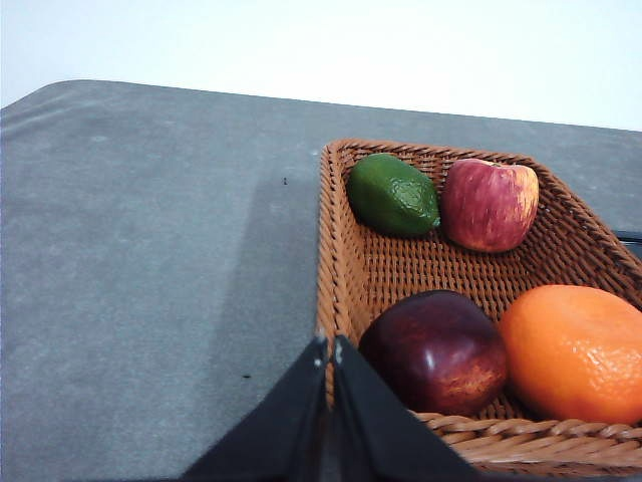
Q1. what is distance of the surface at <161, 272> to the camera
A1. The range from the camera to the surface at <161, 272> is 32.6 centimeters.

Q2. Tell me if the surface at <299, 297> is farther away than the surface at <571, 61>. Write 1 for yes and 0 for no.
A2. 0

Q3. Of the surface at <290, 448> and the surface at <259, 356>, which is a longer way from the camera?
A3. Of the pair the surface at <290, 448> and the surface at <259, 356>, the one farther out is the surface at <259, 356>.

Q4. how far the surface at <299, 297> from the surface at <259, 356>
A4. The vector from the surface at <299, 297> to the surface at <259, 356> has a length of 5.9 centimeters.

Q5. The surface at <447, 347> is how far from the camera?
A5. Seen from the camera, the surface at <447, 347> lies at a depth of 19.8 centimeters.

Q6. So how far away from us is the surface at <408, 263> in this picture?
A6. Along the camera's viewing axis, the surface at <408, 263> is 34.7 centimeters out.

